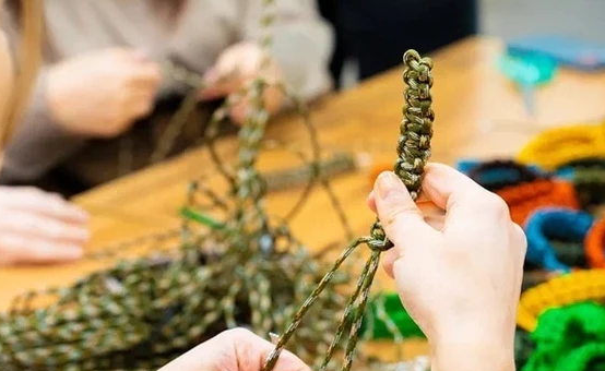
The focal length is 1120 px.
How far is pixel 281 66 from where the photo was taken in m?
1.48

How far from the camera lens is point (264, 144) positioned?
104 cm

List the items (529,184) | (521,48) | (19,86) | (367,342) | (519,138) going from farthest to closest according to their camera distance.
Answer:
(521,48) → (519,138) → (529,184) → (367,342) → (19,86)

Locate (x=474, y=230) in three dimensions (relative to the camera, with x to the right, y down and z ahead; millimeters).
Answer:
(91, 24, 591)

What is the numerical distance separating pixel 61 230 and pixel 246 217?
22cm

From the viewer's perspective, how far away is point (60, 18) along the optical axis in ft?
4.87

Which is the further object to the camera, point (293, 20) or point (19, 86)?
point (293, 20)

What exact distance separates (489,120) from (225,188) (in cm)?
35

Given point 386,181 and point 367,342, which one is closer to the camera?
point 386,181

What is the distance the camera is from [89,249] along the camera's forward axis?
1082 millimetres

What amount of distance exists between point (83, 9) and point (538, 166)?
0.67 metres

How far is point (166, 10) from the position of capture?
1.52 metres

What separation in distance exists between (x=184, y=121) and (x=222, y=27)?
16cm

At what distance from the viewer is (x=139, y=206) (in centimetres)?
117

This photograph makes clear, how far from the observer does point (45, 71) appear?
1.41 meters

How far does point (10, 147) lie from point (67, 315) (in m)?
0.55

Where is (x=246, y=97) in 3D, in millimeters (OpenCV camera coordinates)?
(-51, -80, 1015)

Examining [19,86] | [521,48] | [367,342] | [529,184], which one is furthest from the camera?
[521,48]

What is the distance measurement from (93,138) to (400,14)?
65 centimetres

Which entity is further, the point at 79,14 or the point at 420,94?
the point at 79,14

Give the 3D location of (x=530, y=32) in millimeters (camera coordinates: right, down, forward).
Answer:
(705, -475, 3472)

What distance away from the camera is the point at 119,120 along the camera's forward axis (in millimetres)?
1343

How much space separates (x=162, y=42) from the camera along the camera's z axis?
1516 millimetres
